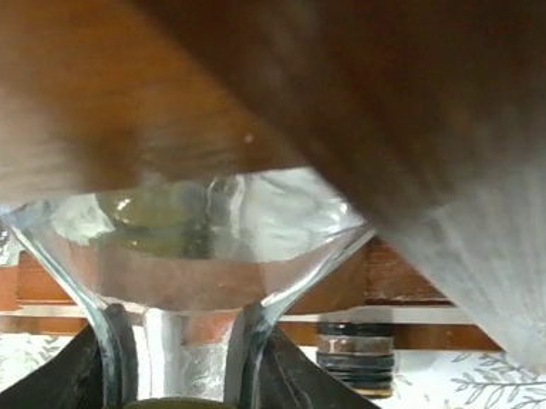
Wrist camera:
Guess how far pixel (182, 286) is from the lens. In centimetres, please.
10 centimetres.
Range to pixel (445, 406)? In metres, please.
0.25 metres.
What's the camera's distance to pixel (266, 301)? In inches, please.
4 inches.
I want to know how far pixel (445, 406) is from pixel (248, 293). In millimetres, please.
182 millimetres.
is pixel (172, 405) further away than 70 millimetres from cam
Yep.
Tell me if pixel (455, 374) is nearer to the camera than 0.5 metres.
Yep.
